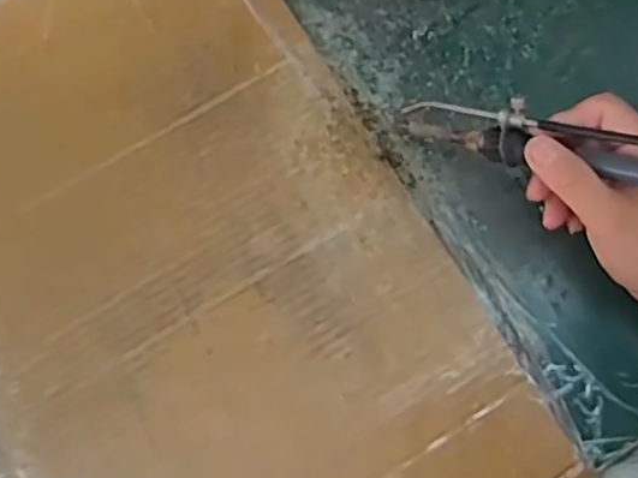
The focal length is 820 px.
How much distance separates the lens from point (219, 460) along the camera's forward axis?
0.453 m

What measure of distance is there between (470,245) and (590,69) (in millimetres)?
132

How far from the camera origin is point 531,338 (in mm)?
441

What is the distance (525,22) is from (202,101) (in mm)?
202

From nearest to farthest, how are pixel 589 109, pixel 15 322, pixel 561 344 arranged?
pixel 589 109 → pixel 561 344 → pixel 15 322

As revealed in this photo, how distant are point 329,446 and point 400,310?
7.8cm

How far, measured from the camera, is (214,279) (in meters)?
0.472

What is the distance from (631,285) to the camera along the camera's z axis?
39.3 cm

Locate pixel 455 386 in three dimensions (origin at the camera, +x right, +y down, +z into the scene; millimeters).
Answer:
(73, 77, 439)

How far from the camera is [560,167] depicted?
15.31 inches

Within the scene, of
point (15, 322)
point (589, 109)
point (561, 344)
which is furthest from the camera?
point (15, 322)

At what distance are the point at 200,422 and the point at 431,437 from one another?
0.121m

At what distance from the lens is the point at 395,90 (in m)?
0.488

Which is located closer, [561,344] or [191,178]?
[561,344]

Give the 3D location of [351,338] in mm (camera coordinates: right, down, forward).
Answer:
(19, 53, 454)

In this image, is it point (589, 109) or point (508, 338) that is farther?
point (508, 338)

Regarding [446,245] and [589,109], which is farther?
[446,245]

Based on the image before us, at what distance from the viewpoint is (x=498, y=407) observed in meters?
0.431

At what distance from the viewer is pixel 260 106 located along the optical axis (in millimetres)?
494

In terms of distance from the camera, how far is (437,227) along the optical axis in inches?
18.27

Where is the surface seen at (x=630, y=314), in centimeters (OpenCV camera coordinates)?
(16.7, 4.1, 43.1)

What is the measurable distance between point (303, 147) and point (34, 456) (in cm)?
21.2

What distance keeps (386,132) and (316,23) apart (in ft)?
0.282
